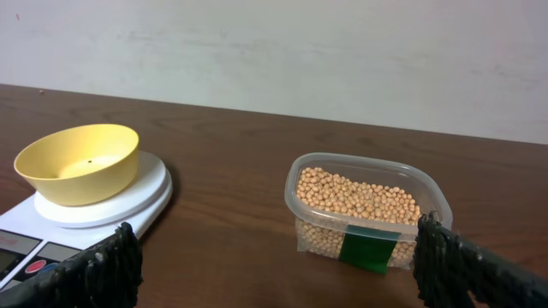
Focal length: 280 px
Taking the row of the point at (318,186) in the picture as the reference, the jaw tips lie below it.
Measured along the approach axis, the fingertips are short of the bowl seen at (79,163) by 225 mm.
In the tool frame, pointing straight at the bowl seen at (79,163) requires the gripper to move down.
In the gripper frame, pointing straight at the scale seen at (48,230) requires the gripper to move down.
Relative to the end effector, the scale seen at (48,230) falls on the left.
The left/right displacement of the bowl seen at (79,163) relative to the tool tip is 235 mm left.
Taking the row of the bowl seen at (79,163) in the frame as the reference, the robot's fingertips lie below it.
